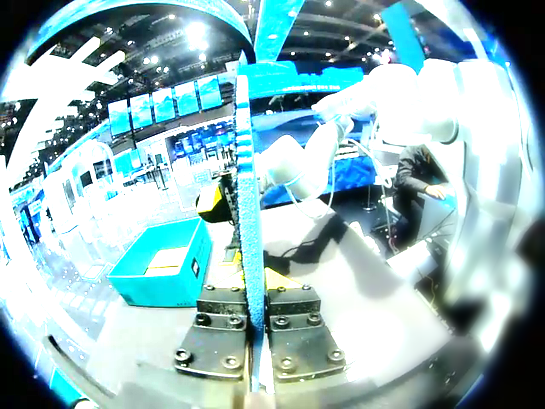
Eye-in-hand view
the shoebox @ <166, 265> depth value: 0.64 meters
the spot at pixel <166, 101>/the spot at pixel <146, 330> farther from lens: the spot at pixel <166, 101>
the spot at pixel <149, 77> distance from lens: 4.29 meters
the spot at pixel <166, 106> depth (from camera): 5.16 meters
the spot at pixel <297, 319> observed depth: 0.07 meters
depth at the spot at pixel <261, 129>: 2.25 meters
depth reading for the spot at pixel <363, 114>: 0.44 meters
